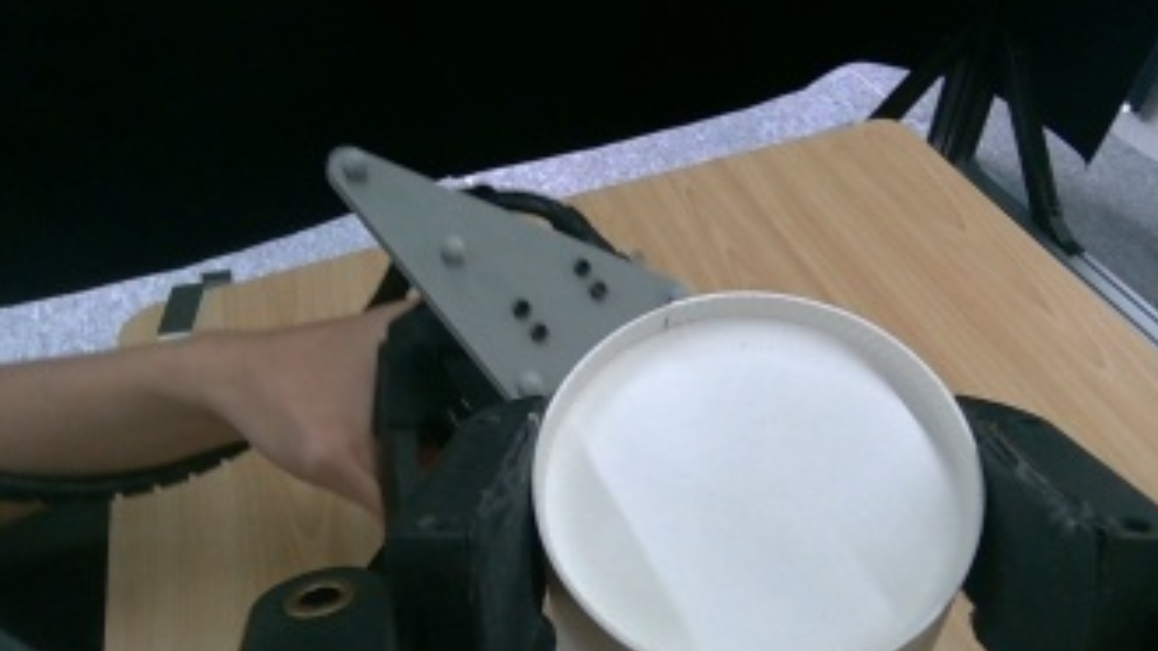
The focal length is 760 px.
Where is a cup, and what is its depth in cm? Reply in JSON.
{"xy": [757, 467], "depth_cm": 8.9}
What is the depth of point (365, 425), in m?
0.252
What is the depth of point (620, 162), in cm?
158.6
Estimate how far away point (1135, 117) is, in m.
1.703
